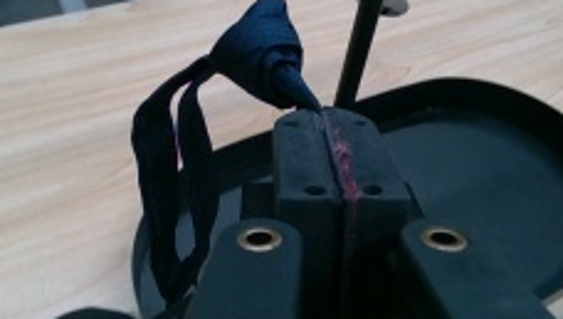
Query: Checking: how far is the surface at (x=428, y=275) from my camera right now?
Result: 6.6 cm.
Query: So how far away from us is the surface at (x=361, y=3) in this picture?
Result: 27.1 cm.
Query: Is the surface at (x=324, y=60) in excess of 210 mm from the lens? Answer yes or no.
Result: Yes.
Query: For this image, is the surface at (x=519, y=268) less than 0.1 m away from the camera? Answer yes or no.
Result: No.
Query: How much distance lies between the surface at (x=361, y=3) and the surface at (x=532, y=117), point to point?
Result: 17.6 cm.
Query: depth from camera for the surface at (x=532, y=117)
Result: 37.5 cm.
